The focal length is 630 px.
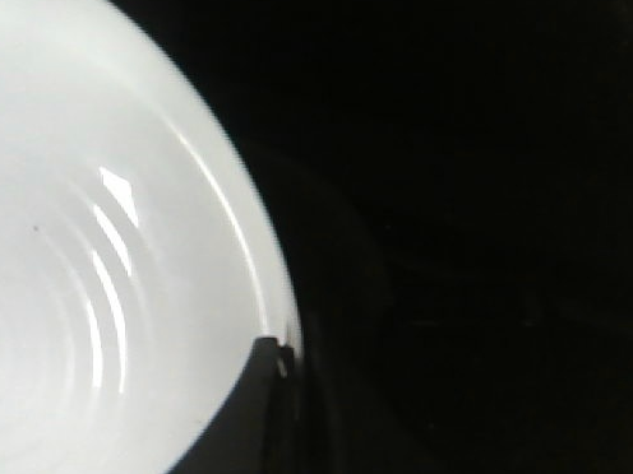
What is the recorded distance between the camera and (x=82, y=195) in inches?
5.25

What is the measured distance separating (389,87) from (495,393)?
0.286 feet

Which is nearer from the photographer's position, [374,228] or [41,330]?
[41,330]

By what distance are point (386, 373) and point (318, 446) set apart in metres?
0.087

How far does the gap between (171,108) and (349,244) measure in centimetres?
6.9

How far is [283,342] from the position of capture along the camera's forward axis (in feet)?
0.360

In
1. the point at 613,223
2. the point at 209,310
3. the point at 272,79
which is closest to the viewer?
the point at 209,310

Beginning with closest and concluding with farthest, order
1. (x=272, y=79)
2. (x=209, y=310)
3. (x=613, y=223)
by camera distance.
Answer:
1. (x=209, y=310)
2. (x=613, y=223)
3. (x=272, y=79)

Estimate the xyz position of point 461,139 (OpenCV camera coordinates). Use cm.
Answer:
(4.0, -2.7, 17.5)

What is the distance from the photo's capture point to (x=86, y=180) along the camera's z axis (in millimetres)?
133

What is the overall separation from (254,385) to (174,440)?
0.155ft

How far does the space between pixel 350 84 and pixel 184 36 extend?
0.057 meters

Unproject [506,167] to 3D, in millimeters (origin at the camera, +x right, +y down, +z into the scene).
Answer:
(51, -19, 172)

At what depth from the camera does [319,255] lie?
0.587ft

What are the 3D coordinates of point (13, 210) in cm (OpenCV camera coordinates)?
(-6.6, -0.6, 13.4)

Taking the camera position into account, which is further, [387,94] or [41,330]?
[387,94]

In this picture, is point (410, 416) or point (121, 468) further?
point (410, 416)

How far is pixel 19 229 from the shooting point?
0.134 meters

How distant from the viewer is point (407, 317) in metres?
0.172

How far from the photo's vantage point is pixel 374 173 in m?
0.178

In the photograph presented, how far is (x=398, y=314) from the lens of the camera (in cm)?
17.3

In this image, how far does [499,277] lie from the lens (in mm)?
169

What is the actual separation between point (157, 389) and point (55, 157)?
0.178 feet
